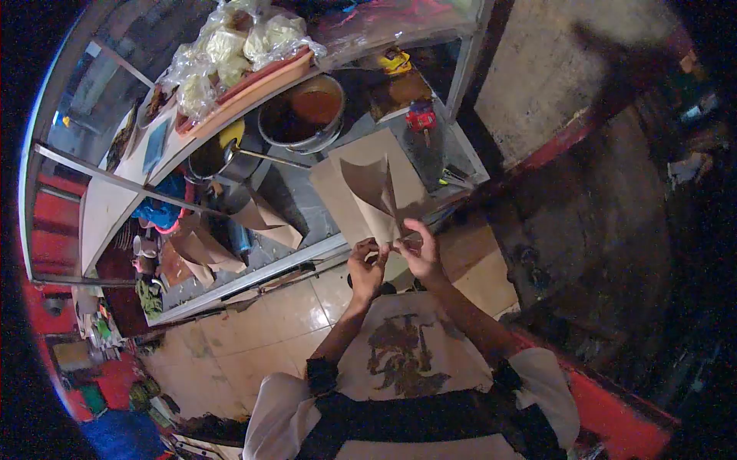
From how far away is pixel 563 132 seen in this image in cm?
39.7

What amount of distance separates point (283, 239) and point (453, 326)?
0.467 m

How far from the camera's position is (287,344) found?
1.497 meters

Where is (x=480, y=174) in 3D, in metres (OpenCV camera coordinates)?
(0.280, -0.133, 0.600)

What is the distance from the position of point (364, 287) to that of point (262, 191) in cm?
42.6

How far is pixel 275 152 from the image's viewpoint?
65.1cm

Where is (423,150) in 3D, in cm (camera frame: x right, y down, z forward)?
(12.2, -19.7, 61.6)

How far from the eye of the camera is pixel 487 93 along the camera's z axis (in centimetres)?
58.7

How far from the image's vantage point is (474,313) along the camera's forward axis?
0.416 meters

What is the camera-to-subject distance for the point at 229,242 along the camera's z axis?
0.602 m

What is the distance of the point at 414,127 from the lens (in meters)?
0.631

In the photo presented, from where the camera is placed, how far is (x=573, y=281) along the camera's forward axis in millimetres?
1177

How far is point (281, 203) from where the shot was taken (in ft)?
2.017

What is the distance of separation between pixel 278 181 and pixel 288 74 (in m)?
0.397

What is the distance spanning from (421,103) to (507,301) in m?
1.480

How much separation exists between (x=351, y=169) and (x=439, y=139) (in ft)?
1.025

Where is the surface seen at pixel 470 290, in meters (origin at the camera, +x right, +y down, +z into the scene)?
(0.607, 0.449, 1.446)
